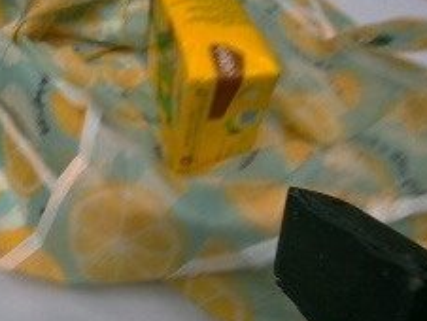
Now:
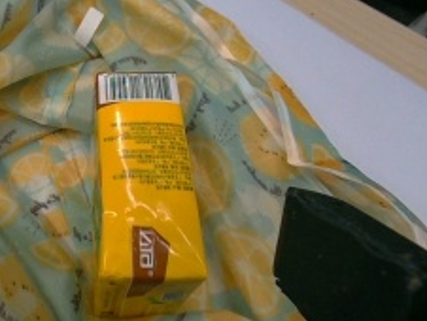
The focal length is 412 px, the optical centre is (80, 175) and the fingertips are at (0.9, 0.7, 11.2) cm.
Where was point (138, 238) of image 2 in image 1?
[215, 53]
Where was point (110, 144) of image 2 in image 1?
[176, 6]
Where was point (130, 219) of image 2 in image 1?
[206, 42]
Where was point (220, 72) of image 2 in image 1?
out of view
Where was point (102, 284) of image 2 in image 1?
[189, 98]
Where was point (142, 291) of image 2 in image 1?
[221, 109]
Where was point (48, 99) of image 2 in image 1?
[104, 21]
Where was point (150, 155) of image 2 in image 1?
[211, 8]
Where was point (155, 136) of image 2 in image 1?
out of view
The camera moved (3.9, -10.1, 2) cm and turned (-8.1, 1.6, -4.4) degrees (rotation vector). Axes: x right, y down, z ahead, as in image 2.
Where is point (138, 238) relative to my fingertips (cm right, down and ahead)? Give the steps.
Match in image 1: (215, 53)
Lens distortion: small
Corrected for the turn = (215, 53) rotated by (8.1, -1.6, 4.4) degrees = (221, -1)
Parallax in y = -1 - 238 = -239 px
Pixels from centre = -1 - 175 = -176 px
Depth = (focal length · move down - pixels from centre · move ahead) / parallax = (412 · (-10.1) - (-176) · 2) / (-239) = (-4161.2 - (-352)) / (-239) = -3809.2 / (-239) = 15.9 cm
Right of the camera = (x - centre x) · depth / focal length = (138 - 80) · 15.9 / 412 = 2.2 cm
Down from the camera = (y - centre y) · depth / focal length = (238 - 175) · 15.9 / 412 = 2.4 cm
From the fingertips = (right, down, depth) - fingertips = (2.2, 2.4, 15.9) - (0.9, 0.7, 11.2) = (1.3, 1.7, 4.7) cm
Between the fingers? no
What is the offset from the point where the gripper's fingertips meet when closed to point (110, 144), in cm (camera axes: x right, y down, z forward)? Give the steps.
Match in image 1: (176, 6)
Lens distortion: small
Corrected for the turn = (176, 6) rotated by (8.1, -1.6, 4.4) degrees = (186, -57)
Parallax in y = -57 - 144 = -201 px
Pixels from centre = -57 - 175 = -232 px
Depth = (focal length · move down - pixels from centre · move ahead) / parallax = (412 · (-10.1) - (-232) · 2) / (-201) = (-4161.2 - (-464)) / (-201) = -3697.2 / (-201) = 18.4 cm
Right of the camera = (x - centre x) · depth / focal length = (110 - 80) · 18.4 / 412 = 1.3 cm
Down from the camera = (y - centre y) · depth / focal length = (144 - 175) · 18.4 / 412 = -1.4 cm
From the fingertips = (right, down, depth) - fingertips = (1.3, -1.4, 18.4) - (0.9, 0.7, 11.2) = (0.4, -2.1, 7.2) cm
Between the fingers? no
